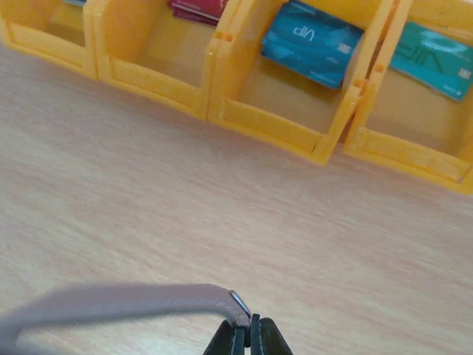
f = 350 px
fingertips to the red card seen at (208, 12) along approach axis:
0.357 metres
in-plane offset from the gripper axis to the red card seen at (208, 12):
left by 0.043 metres; up by 0.101 metres
